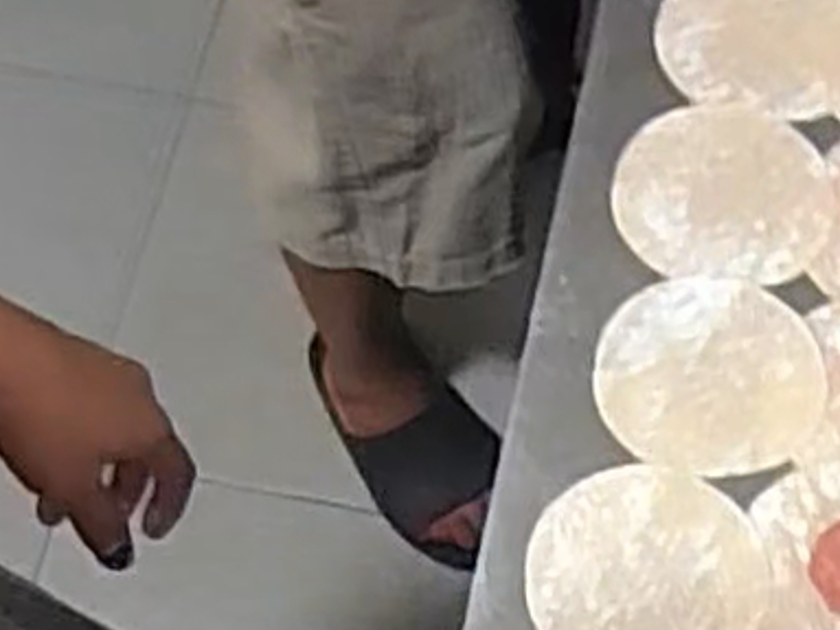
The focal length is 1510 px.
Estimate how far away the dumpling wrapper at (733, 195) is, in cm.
60.0
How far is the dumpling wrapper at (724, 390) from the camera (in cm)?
57.3
